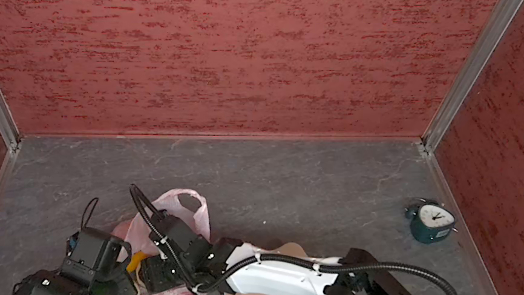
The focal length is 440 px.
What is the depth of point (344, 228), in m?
1.061
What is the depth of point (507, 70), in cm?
97.2
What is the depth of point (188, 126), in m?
1.252
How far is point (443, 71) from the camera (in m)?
1.107
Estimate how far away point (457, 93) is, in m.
1.133
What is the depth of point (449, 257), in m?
1.015
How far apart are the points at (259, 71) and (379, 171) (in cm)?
42.1
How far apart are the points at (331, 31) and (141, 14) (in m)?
0.433
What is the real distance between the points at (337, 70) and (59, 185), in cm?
76.2
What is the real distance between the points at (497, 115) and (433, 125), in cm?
21.6
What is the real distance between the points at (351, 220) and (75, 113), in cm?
78.2
